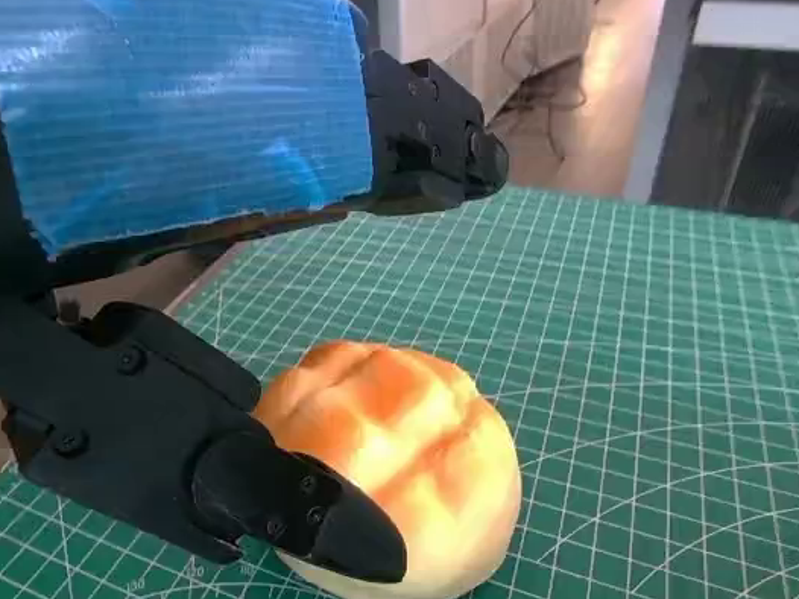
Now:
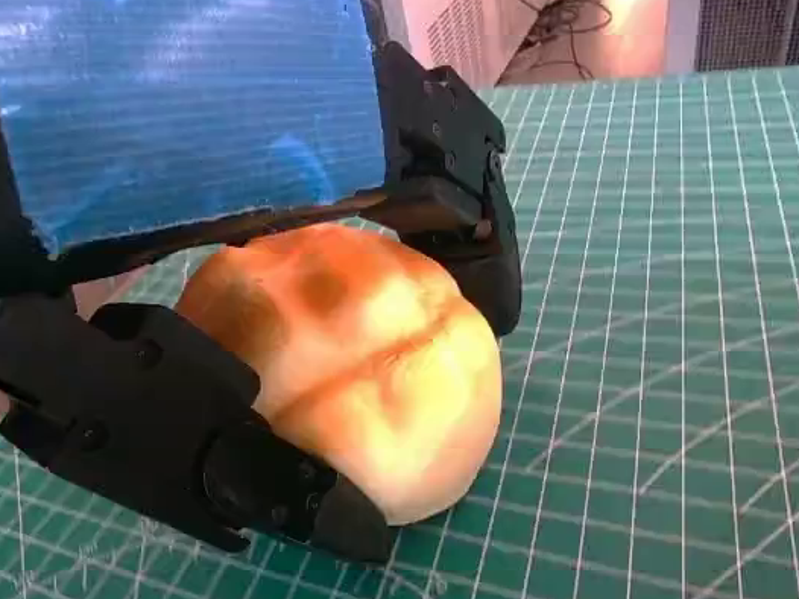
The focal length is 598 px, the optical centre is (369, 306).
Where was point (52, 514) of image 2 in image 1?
[96, 546]
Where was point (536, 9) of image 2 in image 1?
[519, 79]
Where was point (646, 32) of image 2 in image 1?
[615, 120]
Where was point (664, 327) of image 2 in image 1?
[652, 448]
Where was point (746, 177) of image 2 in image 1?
[723, 318]
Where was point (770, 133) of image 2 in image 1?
[743, 280]
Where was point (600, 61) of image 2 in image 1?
[572, 140]
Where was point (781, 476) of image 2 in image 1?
[744, 594]
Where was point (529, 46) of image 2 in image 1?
[507, 111]
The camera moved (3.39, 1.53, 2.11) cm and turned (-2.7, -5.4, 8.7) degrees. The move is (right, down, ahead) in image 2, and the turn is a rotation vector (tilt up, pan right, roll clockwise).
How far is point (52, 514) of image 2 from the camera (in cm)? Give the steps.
Same point in image 1: (96, 546)
Lens distortion: small
Without the rotation = (96, 546) rotated by (2.7, 5.4, -8.7) degrees = (200, 539)
Disparity in x = 200 - 52 = 148 px
Pixels from centre = 200 - 369 = -169 px
Depth = (focal length * move right - pixels from centre * move ahead) / disparity = (598 * 3.39 - (-169) * 2.11) / 148 = (2027.22 - (-356.59)) / 148 = 2383.81 / 148 = 16.1 cm
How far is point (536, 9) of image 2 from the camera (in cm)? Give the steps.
Same point in image 1: (519, 79)
Lens distortion: small
Without the rotation = (519, 79) rotated by (2.7, 5.4, -8.7) degrees = (544, 14)
Disparity in x = 544 - 536 = 8 px, too small to triangulate
Depth: about 230.9 cm
